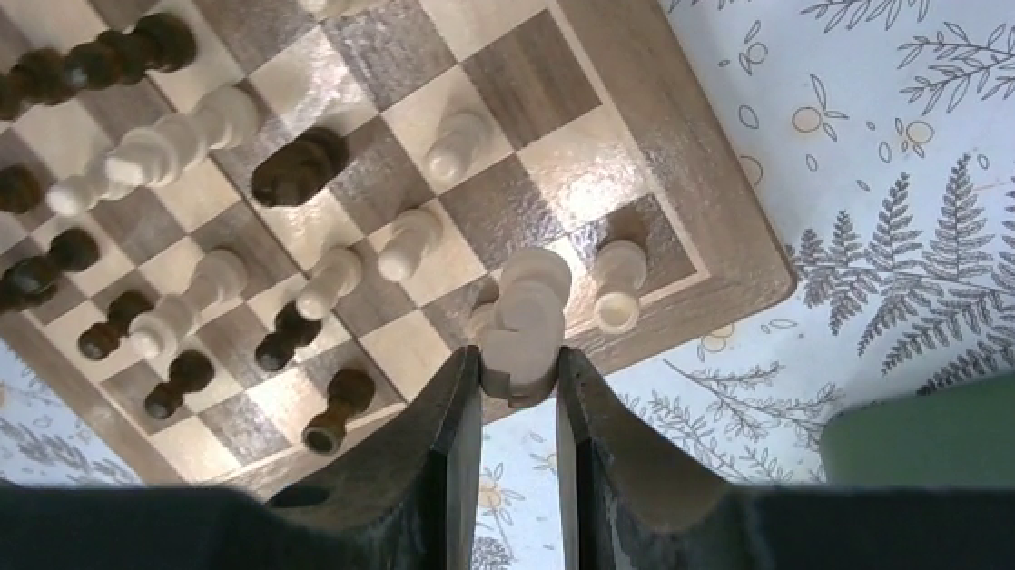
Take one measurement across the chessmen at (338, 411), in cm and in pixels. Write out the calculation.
Physical size ≈ 3.2 cm
Endpoints: (314, 451), (362, 372)
Apparent size = √((362 - 314)² + (451 - 372)²) = 92 px
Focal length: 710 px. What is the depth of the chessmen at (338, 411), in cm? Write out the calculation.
Distance from the camera = focal length · physical size / apparent size = 710 · 3.2 / 92 = 24.7 cm
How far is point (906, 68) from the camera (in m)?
0.209
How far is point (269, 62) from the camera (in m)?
0.212
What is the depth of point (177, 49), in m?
0.206
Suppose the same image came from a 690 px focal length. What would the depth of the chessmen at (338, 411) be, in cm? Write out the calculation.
Distance from the camera = focal length · physical size / apparent size = 690 · 3.2 / 92 = 24.0 cm
